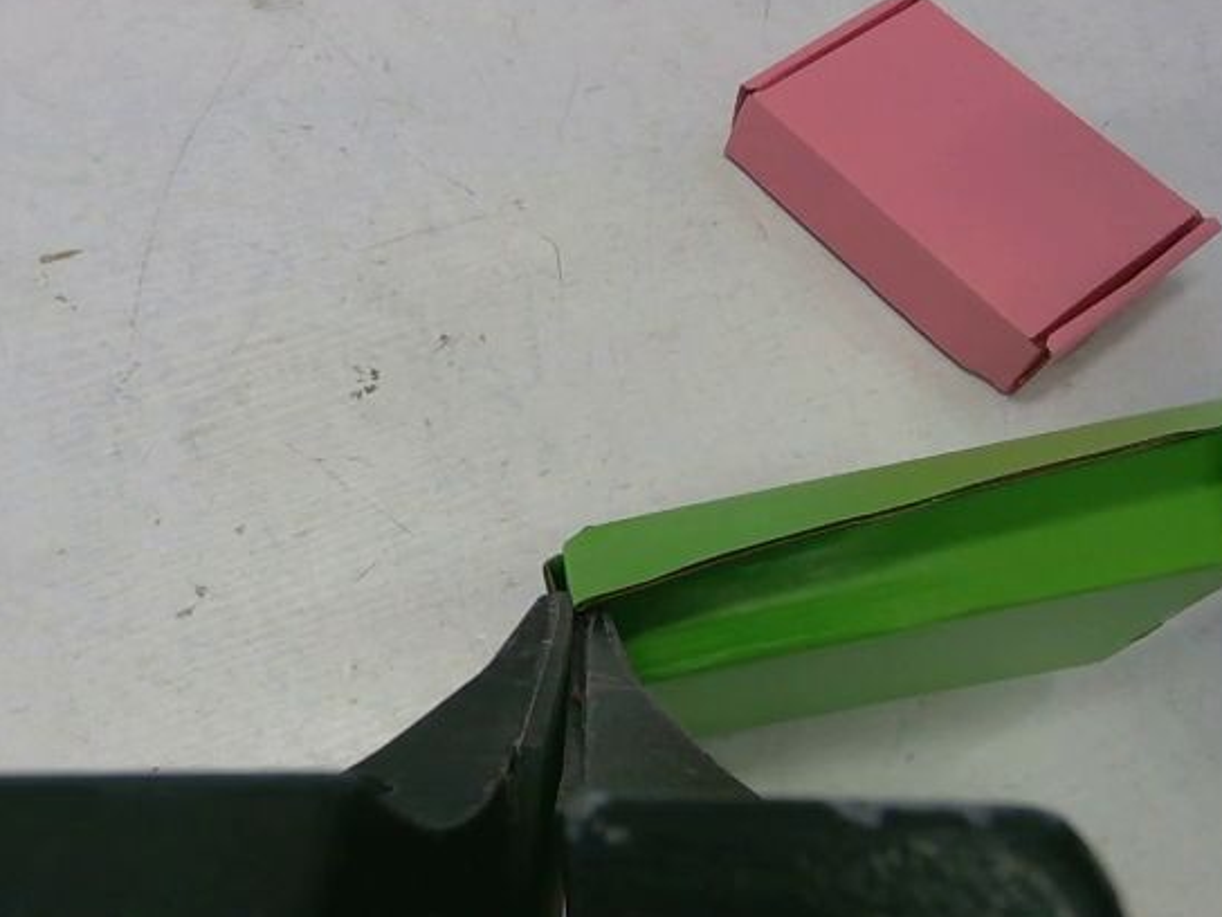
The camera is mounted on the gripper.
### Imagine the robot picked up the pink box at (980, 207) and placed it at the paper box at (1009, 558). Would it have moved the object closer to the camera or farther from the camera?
Closer.

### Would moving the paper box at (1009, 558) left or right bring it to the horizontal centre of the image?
Left.

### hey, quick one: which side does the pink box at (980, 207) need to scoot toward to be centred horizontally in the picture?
Left.

